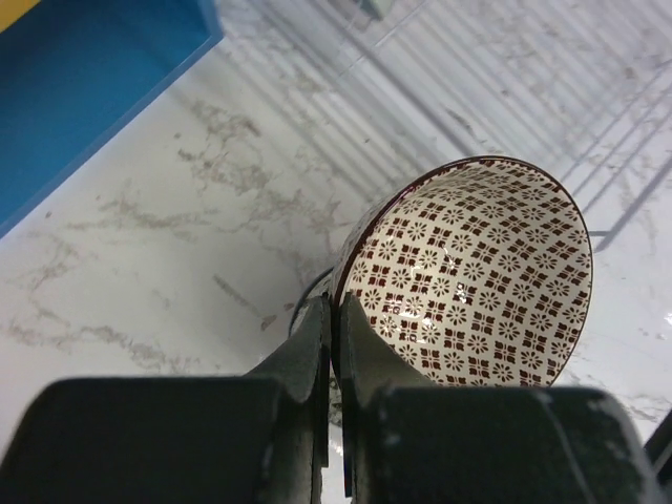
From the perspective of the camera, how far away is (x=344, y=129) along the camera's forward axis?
35.5cm

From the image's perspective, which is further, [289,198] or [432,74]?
[432,74]

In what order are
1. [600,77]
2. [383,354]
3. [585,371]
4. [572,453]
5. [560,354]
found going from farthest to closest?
[600,77]
[585,371]
[560,354]
[383,354]
[572,453]

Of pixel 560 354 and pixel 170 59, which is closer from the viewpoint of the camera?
pixel 560 354

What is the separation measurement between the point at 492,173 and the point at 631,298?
0.290 m

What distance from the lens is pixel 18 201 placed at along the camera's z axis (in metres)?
0.312

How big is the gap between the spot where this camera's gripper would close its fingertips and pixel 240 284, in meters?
0.200

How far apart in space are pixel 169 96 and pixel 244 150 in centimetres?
7.8

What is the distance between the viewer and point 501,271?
0.651 ft

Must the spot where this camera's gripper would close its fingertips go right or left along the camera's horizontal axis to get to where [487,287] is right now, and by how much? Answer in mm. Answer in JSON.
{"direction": "right", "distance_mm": 73}

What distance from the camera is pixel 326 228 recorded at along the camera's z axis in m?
0.344

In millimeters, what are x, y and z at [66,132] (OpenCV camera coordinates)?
(-218, -95, 321)

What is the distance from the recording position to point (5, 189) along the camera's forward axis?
31.2 centimetres

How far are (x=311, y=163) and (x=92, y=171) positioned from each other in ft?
0.579

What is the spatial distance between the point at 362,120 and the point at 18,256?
298mm

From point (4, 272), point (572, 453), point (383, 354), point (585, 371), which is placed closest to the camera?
point (572, 453)

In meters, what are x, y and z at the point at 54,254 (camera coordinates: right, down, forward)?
(-0.226, 0.001, 0.319)

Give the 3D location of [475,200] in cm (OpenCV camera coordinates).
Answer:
(6.0, -2.4, 18.4)

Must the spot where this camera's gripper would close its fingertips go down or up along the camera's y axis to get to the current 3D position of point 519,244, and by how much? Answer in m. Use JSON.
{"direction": "up", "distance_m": 0.023}

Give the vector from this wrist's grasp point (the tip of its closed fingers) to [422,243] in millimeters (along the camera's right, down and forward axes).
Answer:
(41, -24, 50)

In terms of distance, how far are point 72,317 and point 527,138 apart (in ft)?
1.351

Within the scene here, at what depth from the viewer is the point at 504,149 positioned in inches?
14.49

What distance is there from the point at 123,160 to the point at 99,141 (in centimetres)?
2.2

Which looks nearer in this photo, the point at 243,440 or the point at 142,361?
the point at 243,440

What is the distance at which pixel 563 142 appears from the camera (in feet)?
1.231

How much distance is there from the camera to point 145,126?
13.29 inches

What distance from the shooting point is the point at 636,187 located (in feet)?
1.242
